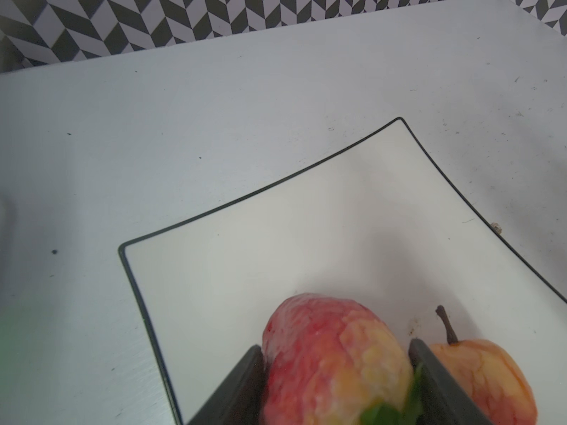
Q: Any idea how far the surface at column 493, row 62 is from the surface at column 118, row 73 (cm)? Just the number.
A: 44.9
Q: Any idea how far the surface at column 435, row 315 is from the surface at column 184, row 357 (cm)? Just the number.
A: 14.9
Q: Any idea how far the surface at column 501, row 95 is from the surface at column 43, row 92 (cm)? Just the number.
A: 47.1
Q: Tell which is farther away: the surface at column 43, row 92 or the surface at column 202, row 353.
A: surface at column 43, row 92
